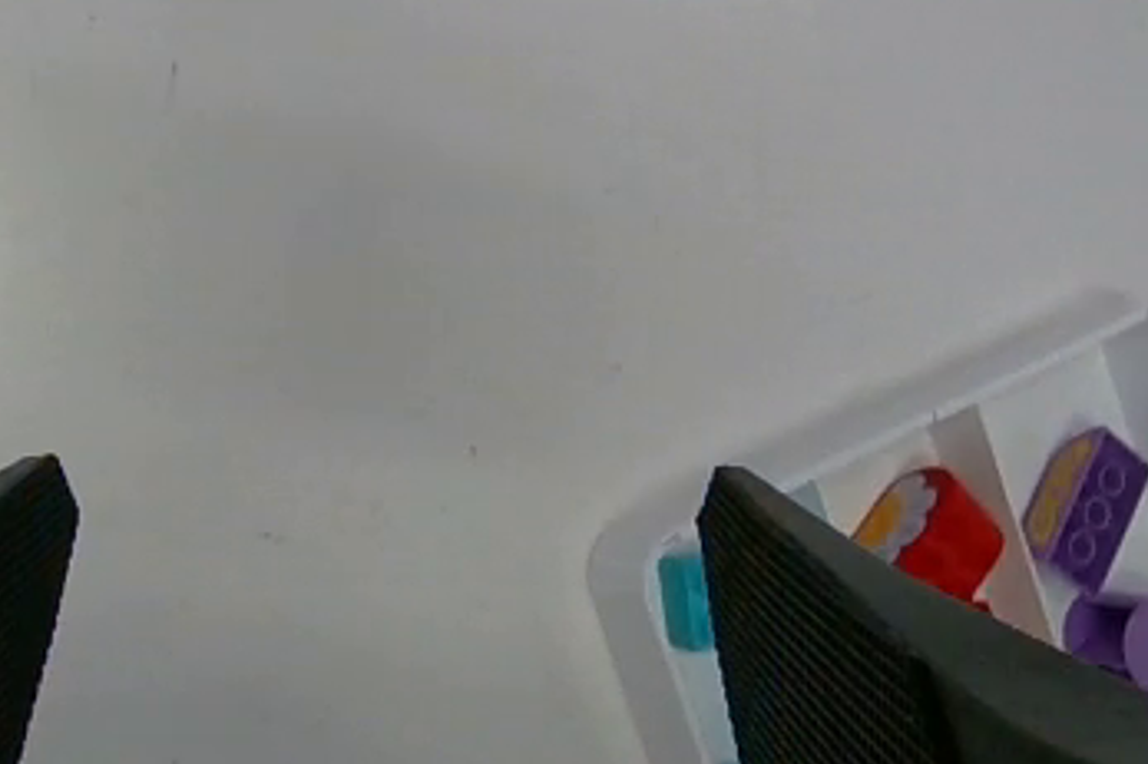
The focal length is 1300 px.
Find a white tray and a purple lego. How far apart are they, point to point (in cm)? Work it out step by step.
White tray: pixel (984, 418), depth ≈ 52.4 cm
Purple lego: pixel (1086, 501), depth ≈ 50.9 cm
Offset across the image ≈ 4.7 cm
Depth offset = 52.4 − 50.9 = 1.5 cm
Distance = √(offset across the image² + depth offset²) = √(4.7² + 1.5²) = 4.9 cm
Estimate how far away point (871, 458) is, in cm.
49.8
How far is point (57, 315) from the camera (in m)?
0.407
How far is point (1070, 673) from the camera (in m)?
0.088
